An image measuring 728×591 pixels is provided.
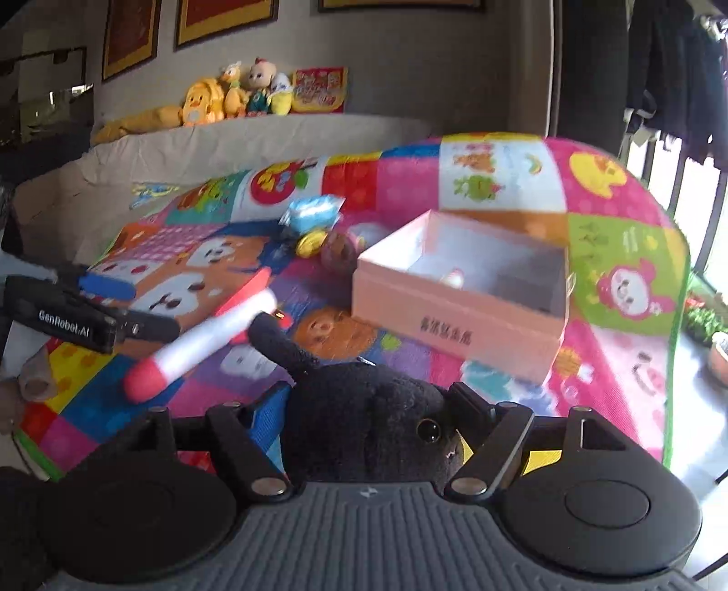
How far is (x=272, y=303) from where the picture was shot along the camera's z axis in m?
0.327

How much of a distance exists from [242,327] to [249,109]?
4.776 ft

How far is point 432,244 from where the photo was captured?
47.7 cm

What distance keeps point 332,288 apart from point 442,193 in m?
0.238

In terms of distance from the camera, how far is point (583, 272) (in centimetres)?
42.2

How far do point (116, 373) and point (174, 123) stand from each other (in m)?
1.697

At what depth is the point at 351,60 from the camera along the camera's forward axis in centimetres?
113.9

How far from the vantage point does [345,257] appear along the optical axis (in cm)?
42.2

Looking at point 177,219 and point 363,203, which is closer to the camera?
point 363,203

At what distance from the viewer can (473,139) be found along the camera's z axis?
57.3cm

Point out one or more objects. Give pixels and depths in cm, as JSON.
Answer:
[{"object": "black plush toy", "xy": [364, 423], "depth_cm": 9.9}]

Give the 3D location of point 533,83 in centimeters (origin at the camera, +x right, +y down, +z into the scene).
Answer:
(40.9, -55.0, 63.3)

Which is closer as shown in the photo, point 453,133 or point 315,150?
point 453,133

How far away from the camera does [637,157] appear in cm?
248.3

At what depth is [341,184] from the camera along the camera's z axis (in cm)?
55.0

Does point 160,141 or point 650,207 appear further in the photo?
point 160,141

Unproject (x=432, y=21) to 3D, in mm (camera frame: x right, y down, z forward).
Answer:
(254, -1133, 977)

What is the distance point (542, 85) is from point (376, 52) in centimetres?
79.4
